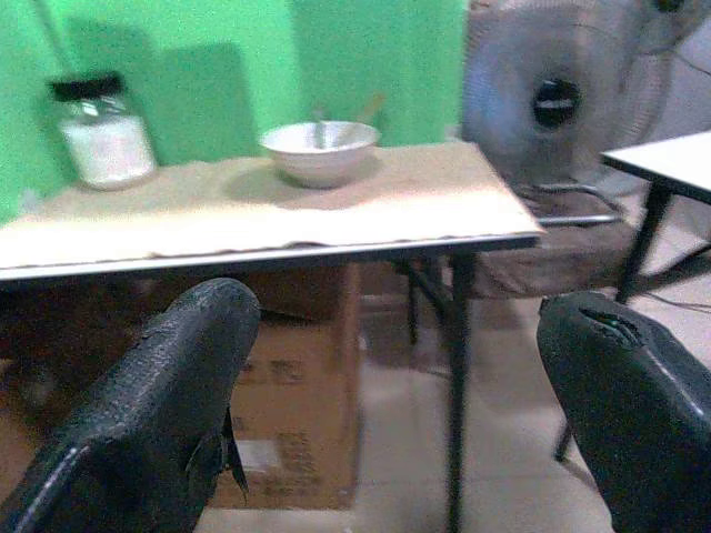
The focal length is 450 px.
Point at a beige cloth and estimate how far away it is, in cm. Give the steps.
Position in the image: (430, 191)
Endpoints: (18, 219), (506, 187)
Span in pixels = sqrt((506 - 18)^2 + (219 - 187)^2) = 489 px
Physical span: about 61.4 cm
Distance from the camera = focal length * physical span / span in pixels = 450 * 61.4 / 489 = 56.5 cm
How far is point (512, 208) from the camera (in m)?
0.511
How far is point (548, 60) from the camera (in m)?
0.891
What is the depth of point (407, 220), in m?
0.496
